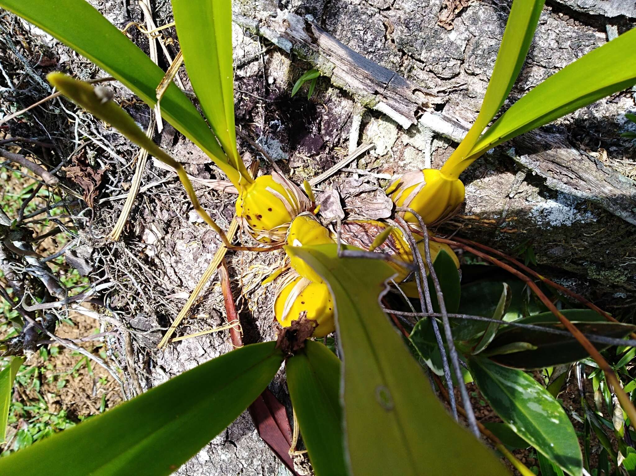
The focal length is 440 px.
Comparing how far the thin twig seen at (x=427, y=305) and the dry grass blade seen at (x=199, y=286) are from the camera, the farther is the dry grass blade.
Along its longest axis, the dry grass blade seen at (x=199, y=286) measures 0.11 m.
The real-world width of the yellow pseudobulb seen at (x=427, y=195) is close to 0.04 m.
The estimated depth of the yellow pseudobulb seen at (x=427, y=195) from the camera is 0.28 m.
